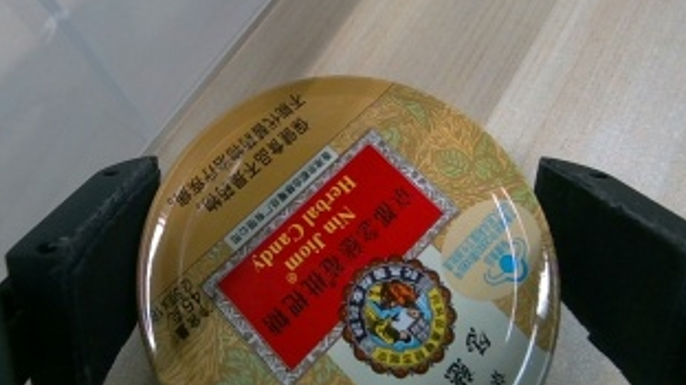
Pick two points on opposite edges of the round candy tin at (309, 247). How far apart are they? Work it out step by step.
Physical size ≈ 6.4 cm
Endpoints: (141, 247), (550, 247)
Apparent size = 550 - 141 = 409 px
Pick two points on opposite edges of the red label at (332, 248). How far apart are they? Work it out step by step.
Physical size ≈ 3.6 cm
Endpoints: (254, 327), (405, 176)
Apparent size = √((405 - 254)² + (327 - 176)²) = 214 px
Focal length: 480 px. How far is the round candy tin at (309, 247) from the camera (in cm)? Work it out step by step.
Depth = focal length · physical size / apparent size = 480 · 6.4 / 409 = 7.5 cm
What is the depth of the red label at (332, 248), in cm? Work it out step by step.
Depth = focal length · physical size / apparent size = 480 · 3.6 / 214 = 8.1 cm
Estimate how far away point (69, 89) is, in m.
0.117
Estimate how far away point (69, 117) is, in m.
0.114
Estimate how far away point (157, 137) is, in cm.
11.3
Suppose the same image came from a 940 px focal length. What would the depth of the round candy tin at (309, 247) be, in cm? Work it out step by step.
Depth = focal length · physical size / apparent size = 940 · 6.4 / 409 = 14.7 cm
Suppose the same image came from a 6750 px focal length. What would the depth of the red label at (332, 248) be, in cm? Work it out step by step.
Depth = focal length · physical size / apparent size = 6750 · 3.6 / 214 = 113.6 cm
